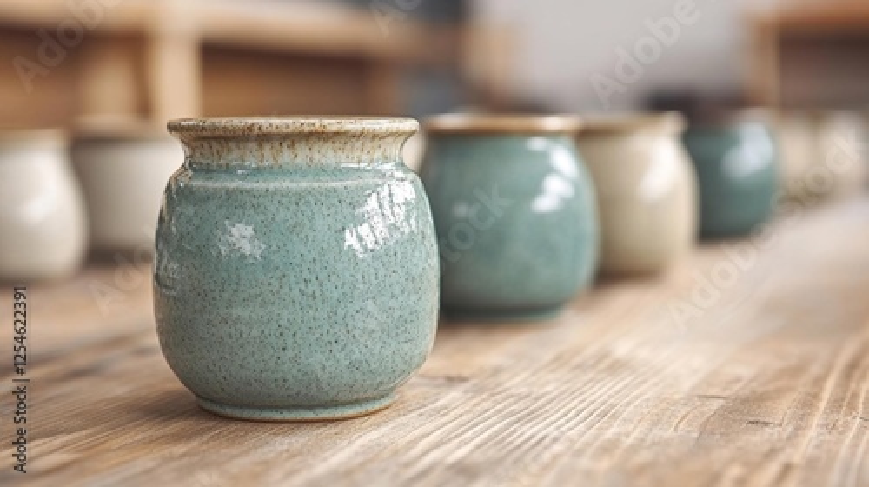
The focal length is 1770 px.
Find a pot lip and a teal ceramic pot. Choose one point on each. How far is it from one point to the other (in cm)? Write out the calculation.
Pot lip: pixel (291, 126), depth: about 64.5 cm
Teal ceramic pot: pixel (294, 266), depth: about 64.7 cm
Difference in the image plane: about 5.1 cm
Depth difference = 64.7 - 64.5 = 0.2 cm
Total distance = sqrt(difference in the image plane^2 + depth difference^2) = sqrt(5.1^2 + 0.2^2) = 5.1 cm
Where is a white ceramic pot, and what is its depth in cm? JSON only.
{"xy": [642, 190], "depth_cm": 103.4}
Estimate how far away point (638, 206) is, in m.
1.033
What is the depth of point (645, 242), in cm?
103.6
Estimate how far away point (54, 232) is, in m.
1.016
